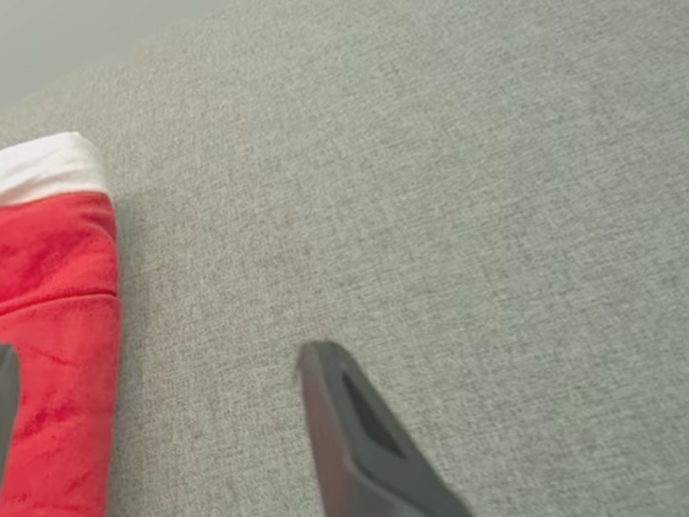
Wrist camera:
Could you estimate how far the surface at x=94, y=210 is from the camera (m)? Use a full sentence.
In camera coordinates, the surface at x=94, y=210 has a depth of 0.225 m.
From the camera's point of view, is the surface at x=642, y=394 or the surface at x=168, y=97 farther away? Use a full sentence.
Seen from the camera, of the surface at x=168, y=97 and the surface at x=642, y=394 the further one is the surface at x=168, y=97.
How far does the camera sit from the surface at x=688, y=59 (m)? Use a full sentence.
By my estimate, the surface at x=688, y=59 is 0.240 m from the camera.
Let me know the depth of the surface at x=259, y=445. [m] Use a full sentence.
Relative to the camera, the surface at x=259, y=445 sits at a depth of 0.186 m.
